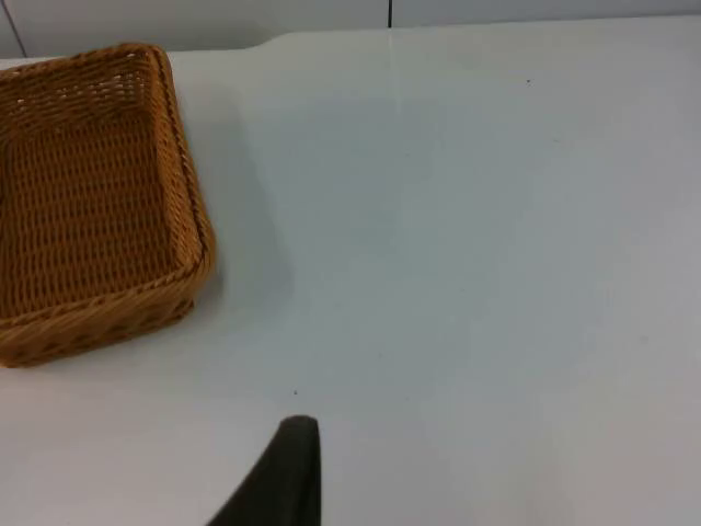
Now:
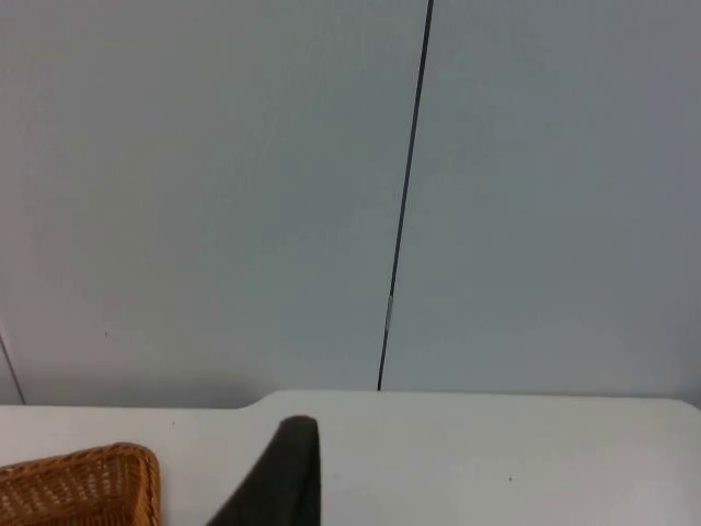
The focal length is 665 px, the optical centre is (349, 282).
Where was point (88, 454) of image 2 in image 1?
[95, 52]
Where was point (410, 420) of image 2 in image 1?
[424, 48]
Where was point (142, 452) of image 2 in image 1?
[150, 46]
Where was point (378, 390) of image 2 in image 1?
[389, 28]
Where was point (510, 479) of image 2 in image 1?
[530, 83]
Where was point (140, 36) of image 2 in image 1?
out of view
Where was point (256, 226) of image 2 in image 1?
out of view
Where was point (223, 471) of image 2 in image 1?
[236, 94]
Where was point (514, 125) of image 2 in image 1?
out of view
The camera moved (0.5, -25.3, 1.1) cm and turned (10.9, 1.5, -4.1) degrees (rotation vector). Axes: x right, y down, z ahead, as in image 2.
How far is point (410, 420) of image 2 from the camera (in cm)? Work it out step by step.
Match in image 1: (424, 48)
Lens distortion: small
With the camera's turn undone = (424, 48) rotated by (-10.9, -1.5, 4.1) degrees = (415, 188)
Shift in y = 188 − 420 = -232 px
Pixels from centre = 188 − 282 = -94 px
Depth = (focal length × move down − pixels from centre × move ahead) ÷ shift = (665 × (-25.3) − (-94) × 1.1) ÷ (-232) = (-16824.5 − (-103.4)) ÷ (-232) = -16721.1 ÷ (-232) = 72.1 cm
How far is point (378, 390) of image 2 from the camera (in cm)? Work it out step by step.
Match in image 1: (389, 28)
Lens distortion: small
With the camera's turn undone = (389, 28) rotated by (-10.9, -1.5, 4.1) degrees = (383, 168)
Shift in y = 168 − 390 = -222 px
Pixels from centre = 168 − 282 = -114 px
Depth = (focal length × move down − pixels from centre × move ahead) ÷ shift = (665 × (-25.3) − (-114) × 1.1) ÷ (-222) = (-16824.5 − (-125.4)) ÷ (-222) = -16699.1 ÷ (-222) = 75.2 cm
